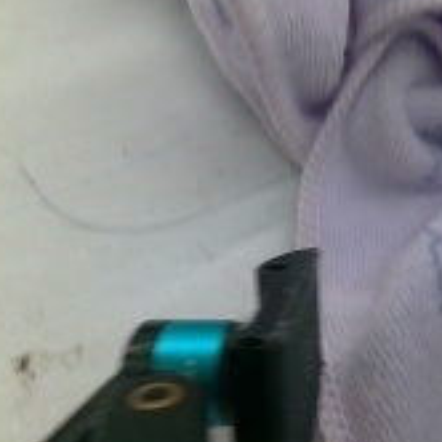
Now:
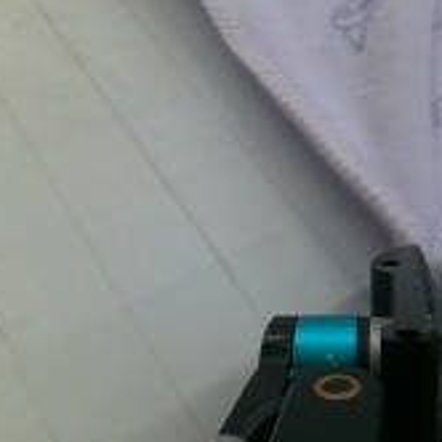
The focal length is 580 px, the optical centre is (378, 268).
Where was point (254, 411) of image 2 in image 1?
on the gripper
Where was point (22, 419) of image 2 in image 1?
out of view
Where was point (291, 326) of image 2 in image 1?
on the gripper
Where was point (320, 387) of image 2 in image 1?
on the gripper
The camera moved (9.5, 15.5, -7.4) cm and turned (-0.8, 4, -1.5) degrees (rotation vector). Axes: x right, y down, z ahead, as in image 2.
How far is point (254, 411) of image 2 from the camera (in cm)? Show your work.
Match in image 1: it moves with the camera, so can't triangulate
Estimated depth ≈ 7.3 cm
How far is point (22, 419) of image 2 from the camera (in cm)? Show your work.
Match in image 1: out of view, so can't triangulate
Estimated depth ≈ 9.6 cm
